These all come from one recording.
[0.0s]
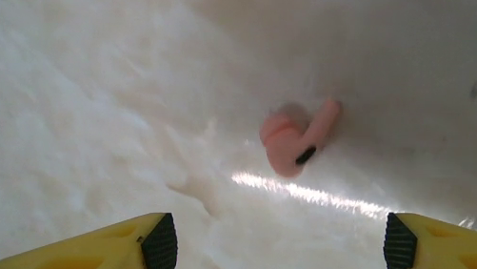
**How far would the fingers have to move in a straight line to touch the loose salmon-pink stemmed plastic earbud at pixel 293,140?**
45 millimeters

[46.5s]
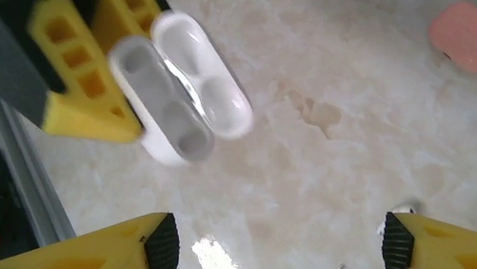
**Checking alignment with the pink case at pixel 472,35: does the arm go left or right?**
right

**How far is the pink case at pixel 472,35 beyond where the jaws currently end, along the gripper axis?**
210 millimeters

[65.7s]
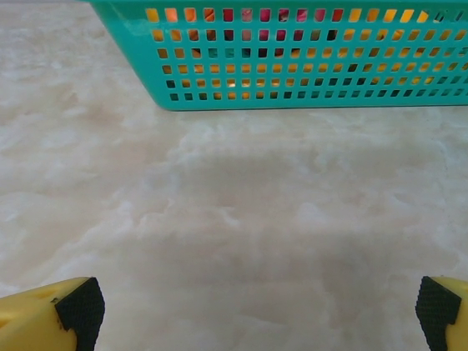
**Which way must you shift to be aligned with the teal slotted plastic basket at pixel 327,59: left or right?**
right

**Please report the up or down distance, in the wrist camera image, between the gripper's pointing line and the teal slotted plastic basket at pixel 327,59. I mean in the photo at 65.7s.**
up by 44 millimeters

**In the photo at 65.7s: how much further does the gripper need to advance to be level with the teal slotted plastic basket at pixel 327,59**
162 millimeters

